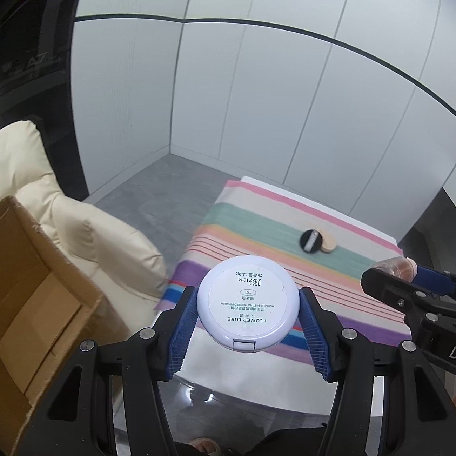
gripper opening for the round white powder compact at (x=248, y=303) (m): 0.055
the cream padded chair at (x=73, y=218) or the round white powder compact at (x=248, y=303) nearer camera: round white powder compact
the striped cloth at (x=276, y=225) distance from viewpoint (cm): 51.0
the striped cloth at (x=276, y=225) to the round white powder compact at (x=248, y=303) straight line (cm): 41.4
